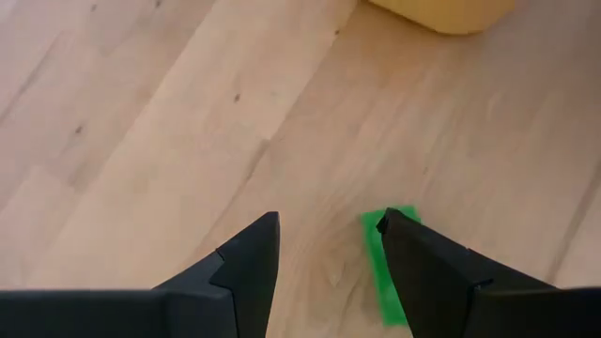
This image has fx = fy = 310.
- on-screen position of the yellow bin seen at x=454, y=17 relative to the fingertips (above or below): above
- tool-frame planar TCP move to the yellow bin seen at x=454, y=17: 8 cm right and 8 cm up
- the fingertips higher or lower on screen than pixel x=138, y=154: lower
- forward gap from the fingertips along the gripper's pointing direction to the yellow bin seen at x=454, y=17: 10 cm
